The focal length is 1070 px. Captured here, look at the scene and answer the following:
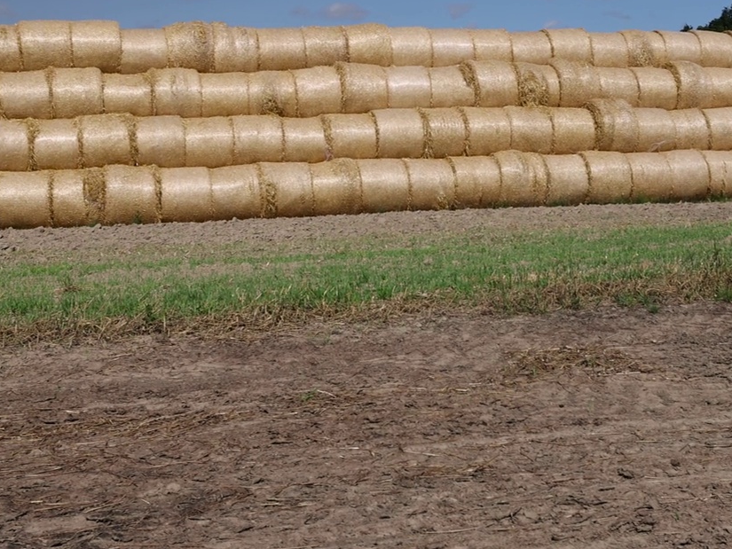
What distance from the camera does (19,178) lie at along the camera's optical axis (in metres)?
15.8

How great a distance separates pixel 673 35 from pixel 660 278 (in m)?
12.1

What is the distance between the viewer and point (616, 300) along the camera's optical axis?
921cm

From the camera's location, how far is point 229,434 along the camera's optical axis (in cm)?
617

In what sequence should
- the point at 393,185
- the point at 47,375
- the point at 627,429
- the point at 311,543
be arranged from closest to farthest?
1. the point at 311,543
2. the point at 627,429
3. the point at 47,375
4. the point at 393,185

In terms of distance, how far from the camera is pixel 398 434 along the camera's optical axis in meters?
6.13

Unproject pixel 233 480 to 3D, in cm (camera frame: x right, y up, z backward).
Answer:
(-68, -106, -552)

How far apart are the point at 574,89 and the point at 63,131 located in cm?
873

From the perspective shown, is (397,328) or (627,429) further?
(397,328)

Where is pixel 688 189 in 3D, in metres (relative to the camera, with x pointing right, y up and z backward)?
(5.57, 1.47, -18.48)

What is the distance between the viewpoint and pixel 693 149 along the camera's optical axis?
18949mm

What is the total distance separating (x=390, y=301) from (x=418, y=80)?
9.87 metres

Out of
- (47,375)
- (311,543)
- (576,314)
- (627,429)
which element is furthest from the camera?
(576,314)

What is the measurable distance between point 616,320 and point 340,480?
3831 mm

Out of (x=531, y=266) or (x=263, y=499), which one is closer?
(x=263, y=499)

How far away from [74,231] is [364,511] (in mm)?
11136

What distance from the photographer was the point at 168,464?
5729 mm

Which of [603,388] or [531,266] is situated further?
[531,266]

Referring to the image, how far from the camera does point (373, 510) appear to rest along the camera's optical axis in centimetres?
516

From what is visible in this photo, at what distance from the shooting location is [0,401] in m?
6.79

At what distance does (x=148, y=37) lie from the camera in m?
17.7

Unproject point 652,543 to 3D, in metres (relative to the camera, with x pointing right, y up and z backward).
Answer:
(1.29, -1.21, -4.84)

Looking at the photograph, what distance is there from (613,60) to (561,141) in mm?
2667
